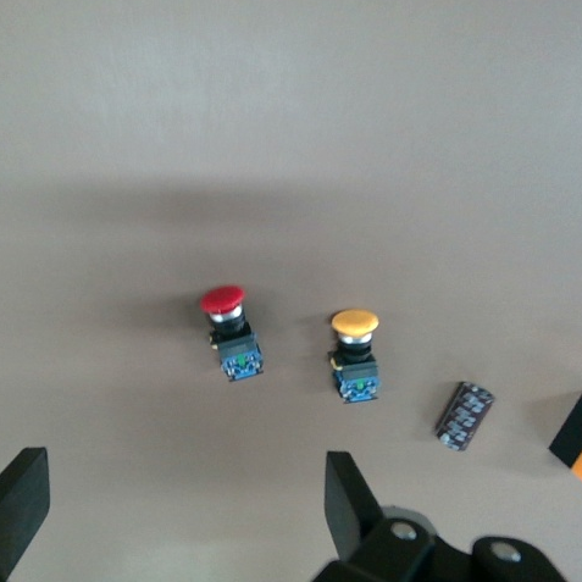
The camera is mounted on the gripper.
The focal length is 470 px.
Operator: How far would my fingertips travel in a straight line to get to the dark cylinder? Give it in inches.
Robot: The dark cylinder sits 14.7 in from the gripper's fingertips.
